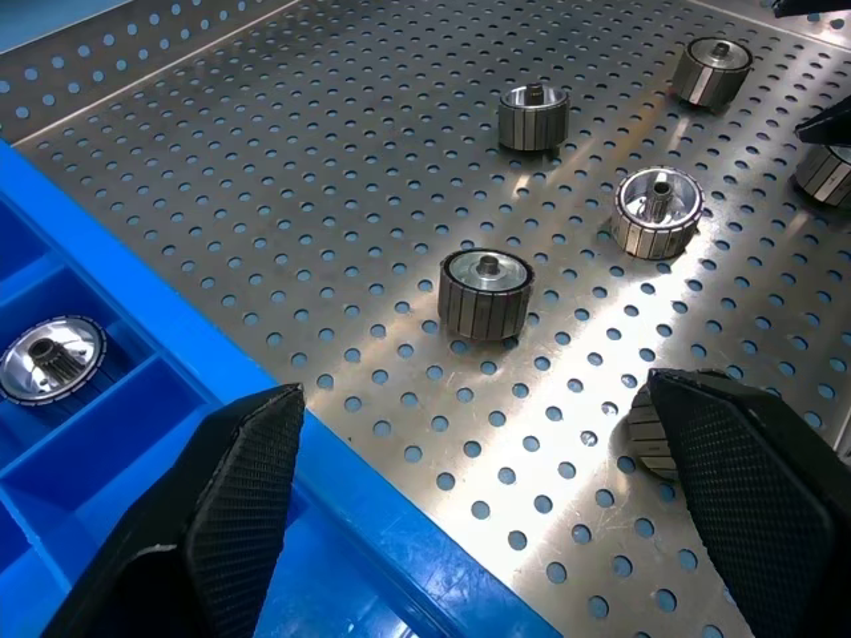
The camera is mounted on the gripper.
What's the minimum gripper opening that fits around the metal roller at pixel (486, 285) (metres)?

0.037 m.

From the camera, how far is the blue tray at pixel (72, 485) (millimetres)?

171 mm.

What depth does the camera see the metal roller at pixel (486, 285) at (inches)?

8.3 in.

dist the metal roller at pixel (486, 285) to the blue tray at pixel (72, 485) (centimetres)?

16.3 cm.

